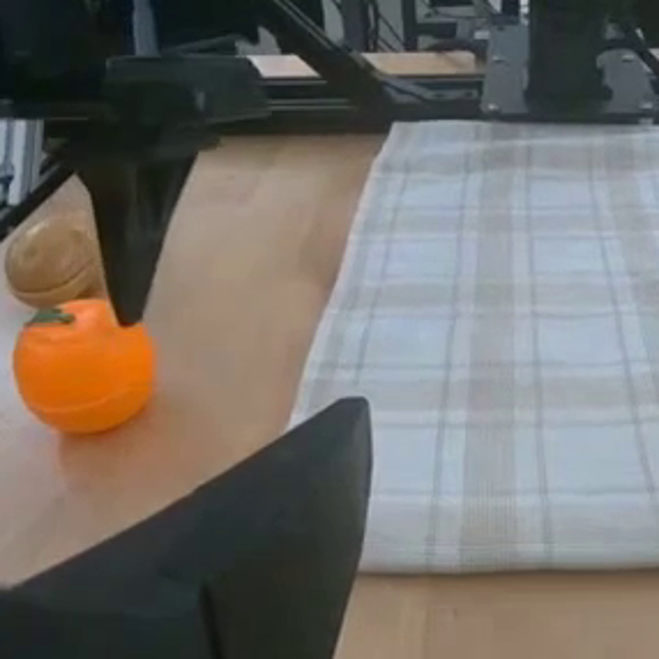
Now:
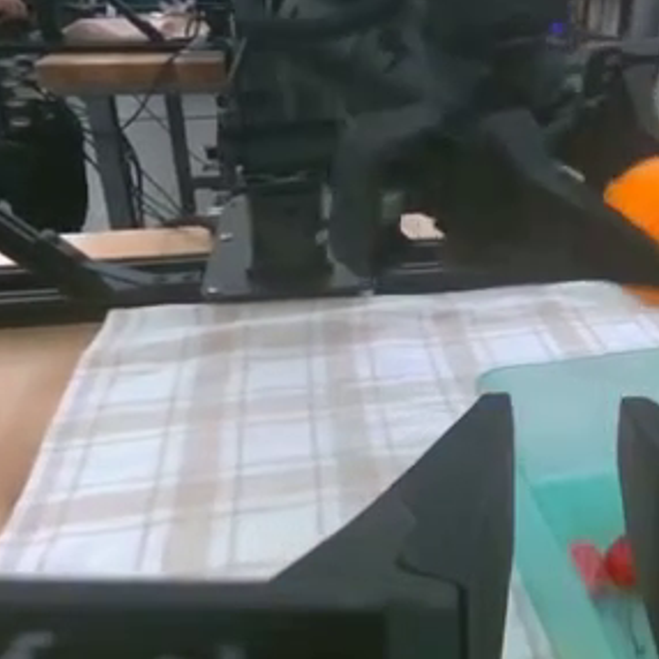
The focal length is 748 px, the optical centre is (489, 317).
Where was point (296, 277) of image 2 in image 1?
[571, 101]
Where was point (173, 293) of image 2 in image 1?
[454, 109]
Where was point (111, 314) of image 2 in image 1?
[395, 126]
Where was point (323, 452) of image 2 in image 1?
[616, 270]
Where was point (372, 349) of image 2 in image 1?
[655, 177]
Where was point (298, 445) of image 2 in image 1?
[589, 261]
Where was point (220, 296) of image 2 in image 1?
[499, 113]
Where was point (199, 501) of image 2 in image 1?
[498, 300]
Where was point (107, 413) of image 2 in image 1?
[402, 214]
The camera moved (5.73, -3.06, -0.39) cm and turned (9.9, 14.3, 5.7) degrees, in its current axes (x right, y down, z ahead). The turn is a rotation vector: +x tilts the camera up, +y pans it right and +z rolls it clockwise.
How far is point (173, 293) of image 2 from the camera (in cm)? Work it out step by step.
In image 1: (454, 109)
Lens distortion: small
With the camera's turn undone = (454, 109) rotated by (-9.9, -14.3, -5.7) degrees = (250, 251)
Disparity in x = 250 − 173 = 77 px
Pixels from centre = 250 − 489 = -239 px
Depth = (focal length × move right − pixels from centre × move ahead) ÷ disparity = (748 × 5.73 − (-239) × (-0.39)) ÷ 77 = (4286.04 − 93.21) ÷ 77 = 4192.83 ÷ 77 = 54.5 cm
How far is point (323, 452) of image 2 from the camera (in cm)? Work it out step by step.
In image 1: (616, 270)
Lens distortion: small
With the camera's turn undone = (616, 270) rotated by (-9.9, -14.3, -5.7) degrees = (429, 397)
Disparity in x = 429 − 323 = 106 px
Pixels from centre = 429 − 489 = -60 px
Depth = (focal length × move right − pixels from centre × move ahead) ÷ disparity = (748 × 5.73 − (-60) × (-0.39)) ÷ 106 = (4286.04 − 23.4) ÷ 106 = 4262.64 ÷ 106 = 40.2 cm
